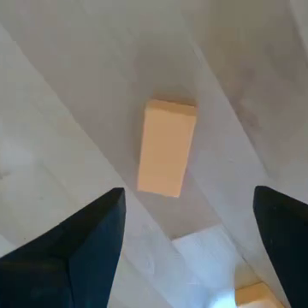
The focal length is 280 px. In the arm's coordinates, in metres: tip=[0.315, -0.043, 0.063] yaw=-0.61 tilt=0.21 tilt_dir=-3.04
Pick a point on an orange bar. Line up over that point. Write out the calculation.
Orange bar: pixel (167, 147)
Spot straight below the gripper: (202, 129)
Error right in the picture ≈ -0.019 m
Error up in the picture ≈ -0.007 m
Picture right, in the arm's axes = (cos(yaw), sin(yaw)) = (cos(-0.61), sin(-0.61)) = (0.820, -0.573)
Picture up, in the arm's axes = (-sin(yaw), cos(yaw)) = (0.573, 0.820)
Move = error right × picture right + error up × picture up = -0.019 × (0.820, -0.573) + (-0.007) × (0.573, 0.820) = (-0.020, 0.005) m
Target = tip + move = (0.315, -0.043) + (-0.020, 0.005) = (0.295, -0.038) m
Length of the move = √((-0.020)² + 0.005²) = 0.021 m
Lined up before moving (within 0.02 m)? 0.021 ≥ 0.02, so no
